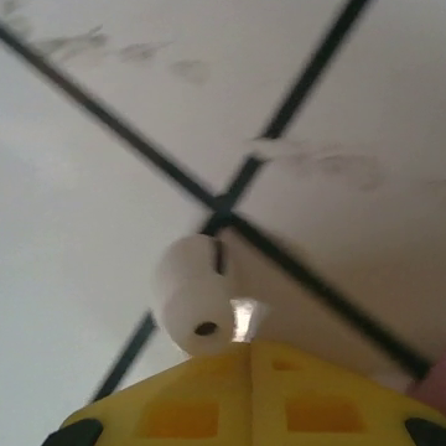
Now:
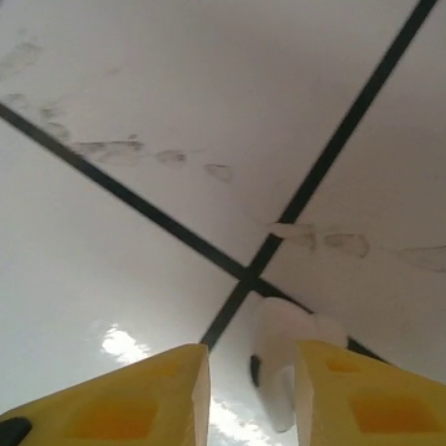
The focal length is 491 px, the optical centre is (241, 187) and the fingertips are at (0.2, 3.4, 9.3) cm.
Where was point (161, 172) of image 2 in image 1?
[127, 75]
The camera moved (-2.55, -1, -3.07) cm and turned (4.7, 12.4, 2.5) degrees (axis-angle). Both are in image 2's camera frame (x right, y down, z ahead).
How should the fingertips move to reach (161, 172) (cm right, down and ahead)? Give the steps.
In image 1: (127, 75)
Lens distortion: small
Corrected for the turn = (127, 75) rotated by (-4.7, -12.4, -2.5) degrees = (6, 117)
Disparity in x = 6 - 161 = -155 px
Pixels from centre = 6 - 241 = -235 px
Depth = (focal length * move right - pixels from centre * move ahead) / disparity = (491 * (-2.55) - (-235) * (-3.07)) / (-155) = (-1252.05 - 721.45) / (-155) = -1973.5 / (-155) = 12.7 cm
Right of the camera = (x - centre x) * depth / focal length = (161 - 241) * 12.7 / 491 = -2.1 cm
Down from the camera = (y - centre y) * depth / focal length = (172 - 187) * 12.7 / 491 = -0.4 cm
Offset = (right, down, depth) - fingertips = (-2.1, -0.4, 12.7) - (0.2, 3.4, 9.3) = (-2.3, -3.8, 3.4) cm
Would the fingertips close on that exact spot? no
